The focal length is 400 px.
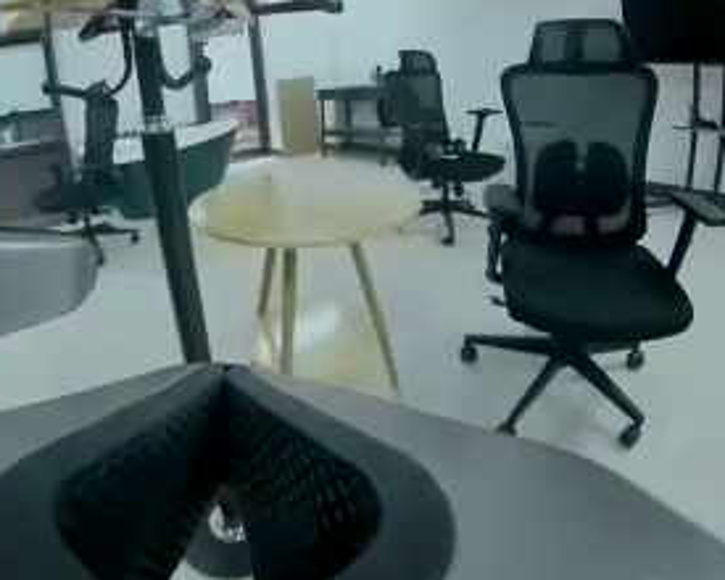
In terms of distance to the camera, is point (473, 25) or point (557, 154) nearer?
point (557, 154)

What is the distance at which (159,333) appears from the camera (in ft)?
8.11

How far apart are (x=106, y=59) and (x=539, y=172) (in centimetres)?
650.6

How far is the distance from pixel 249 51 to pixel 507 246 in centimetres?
721.4

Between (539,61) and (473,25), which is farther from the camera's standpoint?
(473,25)

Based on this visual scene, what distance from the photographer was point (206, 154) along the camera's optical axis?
14.432ft

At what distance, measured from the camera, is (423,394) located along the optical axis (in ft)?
6.11

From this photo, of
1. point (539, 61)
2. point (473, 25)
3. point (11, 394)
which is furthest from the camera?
point (473, 25)

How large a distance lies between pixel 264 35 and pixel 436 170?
561.9 centimetres

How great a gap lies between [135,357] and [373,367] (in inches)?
54.50

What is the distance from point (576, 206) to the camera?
5.247ft

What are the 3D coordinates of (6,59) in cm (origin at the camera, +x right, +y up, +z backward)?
(-509.1, 311.3, -363.0)

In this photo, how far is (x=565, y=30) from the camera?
4.437ft

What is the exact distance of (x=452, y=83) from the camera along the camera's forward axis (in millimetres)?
5510

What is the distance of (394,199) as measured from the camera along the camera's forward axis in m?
1.11

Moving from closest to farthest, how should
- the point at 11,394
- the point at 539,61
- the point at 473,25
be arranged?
the point at 539,61, the point at 11,394, the point at 473,25

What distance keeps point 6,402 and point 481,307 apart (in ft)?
8.83

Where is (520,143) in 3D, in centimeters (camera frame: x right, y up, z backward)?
(63.1, 51.5, -153.1)

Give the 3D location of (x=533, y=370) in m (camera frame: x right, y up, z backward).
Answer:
(0.772, -0.379, -1.959)

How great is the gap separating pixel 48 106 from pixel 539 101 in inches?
253.23

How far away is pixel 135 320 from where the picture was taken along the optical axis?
2.58 m

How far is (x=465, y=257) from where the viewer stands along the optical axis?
10.064 feet

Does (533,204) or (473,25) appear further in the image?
(473,25)
